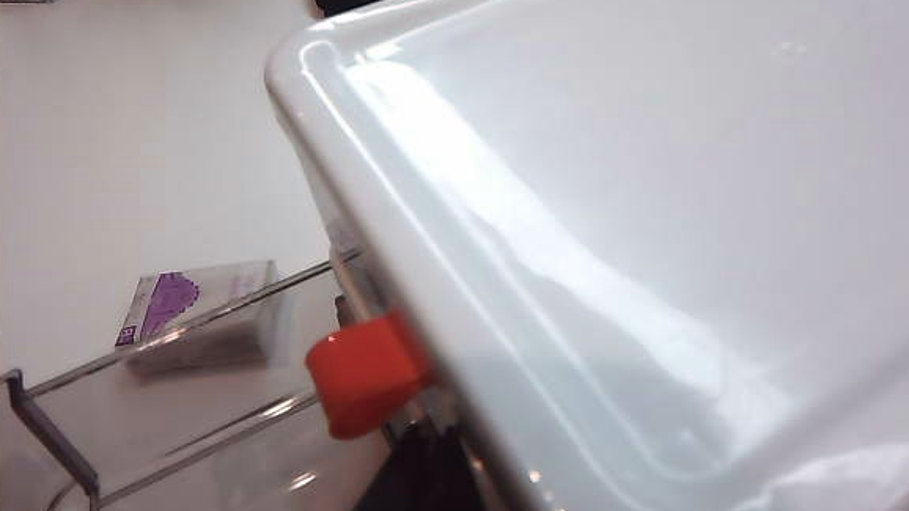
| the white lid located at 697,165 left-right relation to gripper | right |
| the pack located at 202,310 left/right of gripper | left |
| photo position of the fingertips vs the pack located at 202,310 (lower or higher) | lower |
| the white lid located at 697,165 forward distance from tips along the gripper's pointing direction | 5 centimeters |
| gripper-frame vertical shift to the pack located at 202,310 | down by 18 centimeters |
